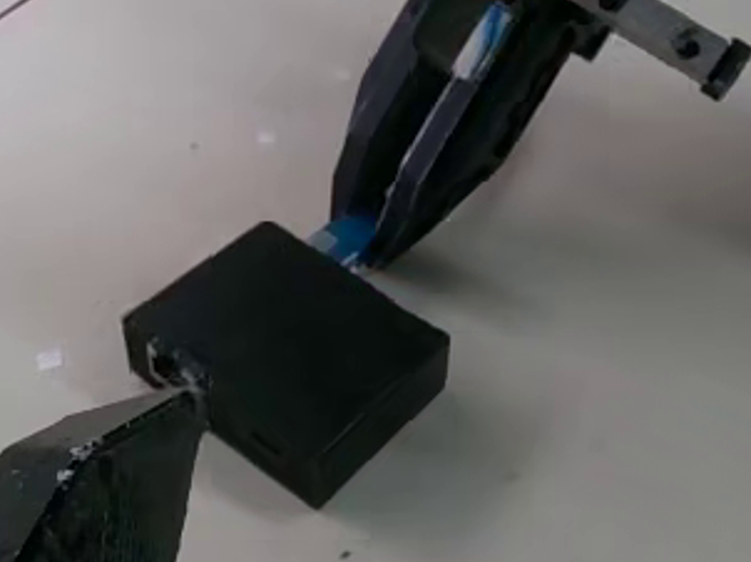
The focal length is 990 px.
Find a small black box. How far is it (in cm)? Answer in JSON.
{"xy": [314, 366], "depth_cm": 20.3}
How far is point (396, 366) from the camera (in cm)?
20.5
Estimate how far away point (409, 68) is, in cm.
23.1
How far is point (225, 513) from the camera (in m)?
0.197
